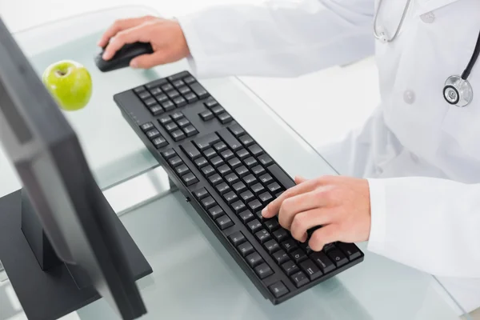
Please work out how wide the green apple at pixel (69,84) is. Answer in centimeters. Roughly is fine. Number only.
7
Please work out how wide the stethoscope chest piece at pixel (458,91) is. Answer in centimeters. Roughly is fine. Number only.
4
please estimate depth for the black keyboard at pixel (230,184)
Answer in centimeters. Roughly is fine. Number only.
129
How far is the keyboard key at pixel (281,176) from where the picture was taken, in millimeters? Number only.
1304
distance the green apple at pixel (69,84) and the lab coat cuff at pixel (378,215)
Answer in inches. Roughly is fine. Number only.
22
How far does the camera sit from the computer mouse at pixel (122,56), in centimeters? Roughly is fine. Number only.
152
